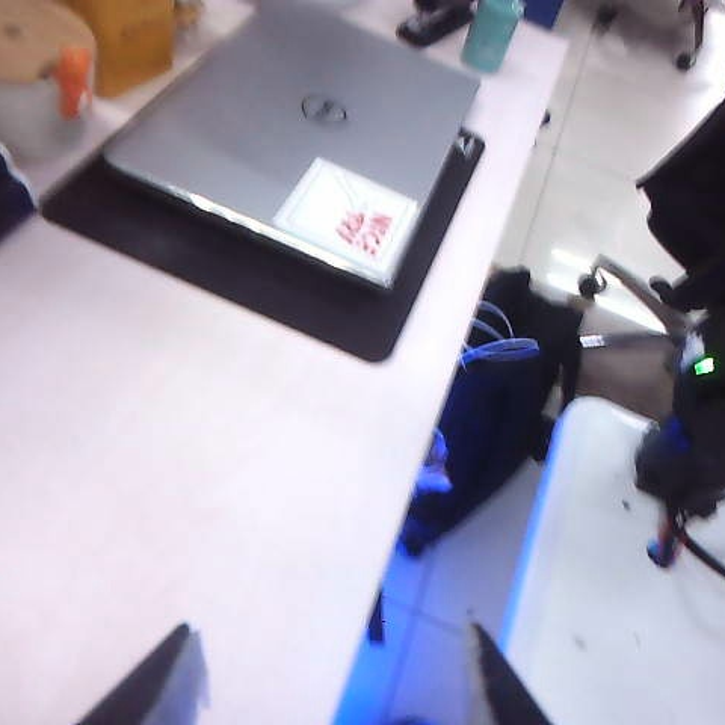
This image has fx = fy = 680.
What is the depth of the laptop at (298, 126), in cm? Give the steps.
Real size ≈ 22.8 cm
Opposite edges: (186, 76), (432, 186)
Size in pixels = √((432 − 186)² + (186 − 76)²) = 269 px
Distance = focal length × real size / size in pixels = 680 × 22.8 / 269 = 57.6 cm
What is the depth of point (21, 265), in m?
0.453
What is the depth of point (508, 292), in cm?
112.4
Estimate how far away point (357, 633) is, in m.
0.371
